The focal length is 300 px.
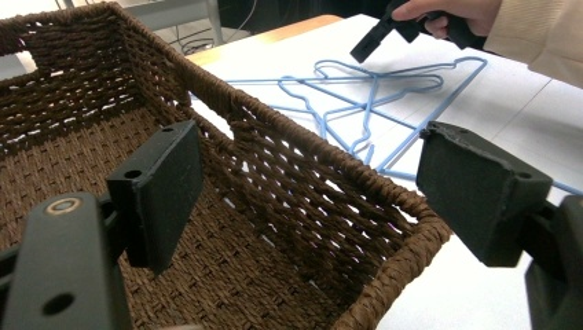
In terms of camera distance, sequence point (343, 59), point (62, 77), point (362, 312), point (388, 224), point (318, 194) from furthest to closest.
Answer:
point (343, 59) → point (62, 77) → point (318, 194) → point (388, 224) → point (362, 312)

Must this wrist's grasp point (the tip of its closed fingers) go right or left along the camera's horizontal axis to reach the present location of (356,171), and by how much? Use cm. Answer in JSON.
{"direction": "right", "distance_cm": 2.6}

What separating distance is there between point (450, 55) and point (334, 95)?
10.42 inches

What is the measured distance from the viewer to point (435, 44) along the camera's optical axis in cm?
55.8

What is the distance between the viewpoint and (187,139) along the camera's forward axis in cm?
9.5

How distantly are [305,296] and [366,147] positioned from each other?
185mm

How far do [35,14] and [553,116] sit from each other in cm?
60.2

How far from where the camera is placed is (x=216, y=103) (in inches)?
8.67

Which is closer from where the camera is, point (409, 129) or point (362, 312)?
point (362, 312)

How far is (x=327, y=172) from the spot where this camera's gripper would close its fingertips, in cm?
5.1

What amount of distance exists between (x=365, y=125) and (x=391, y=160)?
6.2 centimetres

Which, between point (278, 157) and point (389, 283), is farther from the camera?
point (278, 157)

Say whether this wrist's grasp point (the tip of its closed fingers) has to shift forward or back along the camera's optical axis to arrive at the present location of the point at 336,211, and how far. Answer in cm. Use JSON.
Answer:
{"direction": "forward", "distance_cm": 5.4}

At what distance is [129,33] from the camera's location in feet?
1.011

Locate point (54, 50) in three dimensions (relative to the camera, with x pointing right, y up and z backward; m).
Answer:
(-0.241, 0.117, -0.301)

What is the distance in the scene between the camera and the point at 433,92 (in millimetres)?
430

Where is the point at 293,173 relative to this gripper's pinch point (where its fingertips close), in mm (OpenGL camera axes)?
(-3, -10, -74)

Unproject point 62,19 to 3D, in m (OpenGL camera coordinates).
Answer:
(-0.226, 0.144, -0.293)

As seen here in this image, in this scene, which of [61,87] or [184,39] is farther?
[184,39]

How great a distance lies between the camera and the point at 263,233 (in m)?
0.247

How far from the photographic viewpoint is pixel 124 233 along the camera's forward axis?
0.074 meters

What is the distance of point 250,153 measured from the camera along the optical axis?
8.32 inches

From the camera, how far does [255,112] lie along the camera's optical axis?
0.187m

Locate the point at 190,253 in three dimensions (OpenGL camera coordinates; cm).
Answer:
(-7.9, -6.9, -23.1)

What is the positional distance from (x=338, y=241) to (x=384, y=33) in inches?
12.72

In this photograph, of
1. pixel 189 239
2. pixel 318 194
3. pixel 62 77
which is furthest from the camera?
pixel 62 77

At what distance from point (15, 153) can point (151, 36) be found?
0.196 meters
